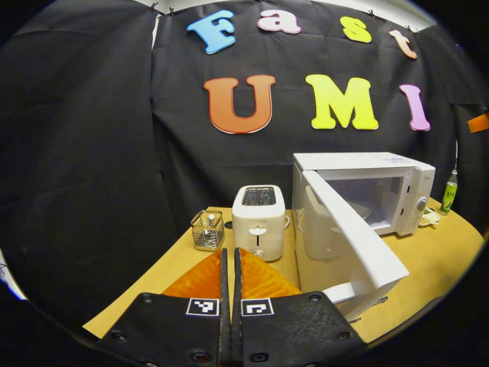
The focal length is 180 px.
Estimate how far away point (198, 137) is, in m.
0.736
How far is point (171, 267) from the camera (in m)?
0.357
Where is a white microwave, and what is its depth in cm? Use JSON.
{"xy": [359, 190], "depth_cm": 49.6}
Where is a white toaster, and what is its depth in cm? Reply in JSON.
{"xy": [259, 213], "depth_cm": 35.8}
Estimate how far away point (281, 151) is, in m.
0.724
